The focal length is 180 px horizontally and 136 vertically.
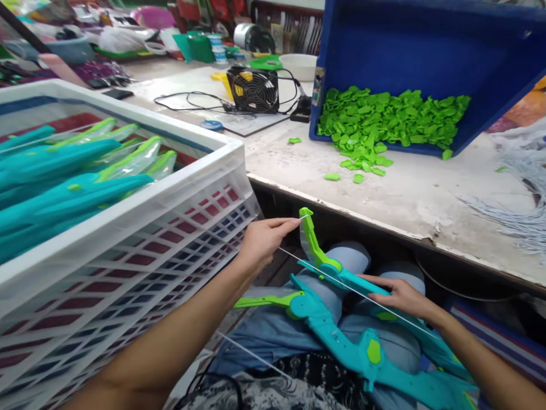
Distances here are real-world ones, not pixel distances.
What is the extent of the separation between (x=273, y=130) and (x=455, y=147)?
57.3 cm

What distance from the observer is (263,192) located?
1.676 ft

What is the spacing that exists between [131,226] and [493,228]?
2.253ft

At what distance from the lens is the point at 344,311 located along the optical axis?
39.7 centimetres

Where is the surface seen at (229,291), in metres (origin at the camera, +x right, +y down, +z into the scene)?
(-0.053, 0.148, 0.251)

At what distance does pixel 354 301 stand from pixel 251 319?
22.6 centimetres

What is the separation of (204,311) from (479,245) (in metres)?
0.521

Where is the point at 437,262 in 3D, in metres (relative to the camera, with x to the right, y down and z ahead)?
(0.600, 0.278, 0.551)

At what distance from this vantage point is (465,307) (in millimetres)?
460

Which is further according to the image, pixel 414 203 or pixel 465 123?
pixel 465 123

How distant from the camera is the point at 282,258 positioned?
1.011 m

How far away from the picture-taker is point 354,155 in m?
0.485

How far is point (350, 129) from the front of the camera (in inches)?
20.02

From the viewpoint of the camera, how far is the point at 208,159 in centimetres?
30.2

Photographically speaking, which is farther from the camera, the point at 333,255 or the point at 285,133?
the point at 285,133

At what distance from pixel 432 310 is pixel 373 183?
352 millimetres

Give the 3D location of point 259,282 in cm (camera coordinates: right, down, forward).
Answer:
(-5.5, 51.0, 93.2)

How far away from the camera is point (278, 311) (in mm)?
374

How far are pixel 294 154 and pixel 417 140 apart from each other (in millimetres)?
408

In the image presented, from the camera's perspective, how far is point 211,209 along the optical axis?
1.303 feet
